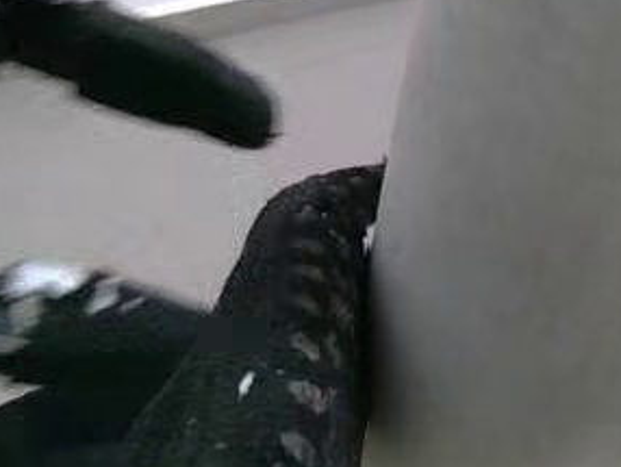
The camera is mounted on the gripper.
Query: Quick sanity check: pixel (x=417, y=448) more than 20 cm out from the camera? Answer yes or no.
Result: No.
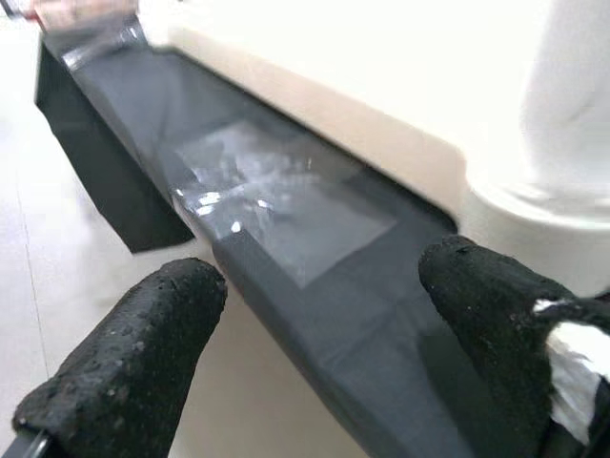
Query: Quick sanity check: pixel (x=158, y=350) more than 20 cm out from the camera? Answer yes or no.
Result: No.
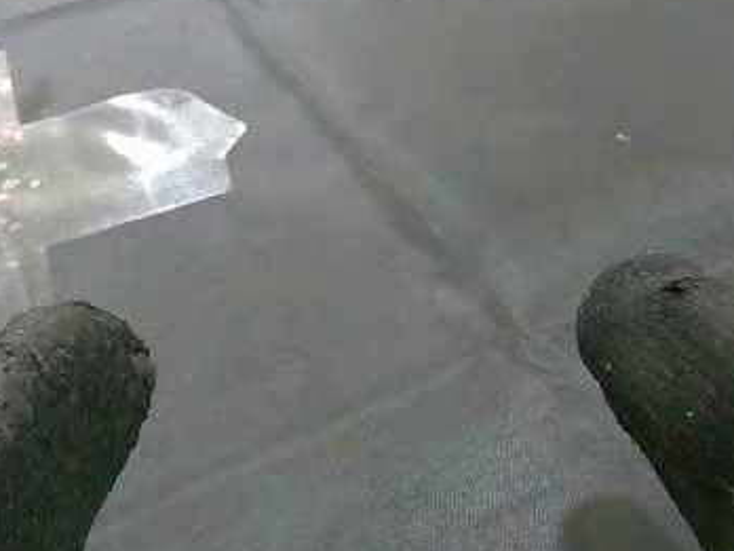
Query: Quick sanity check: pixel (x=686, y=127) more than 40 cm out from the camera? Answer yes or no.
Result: No.
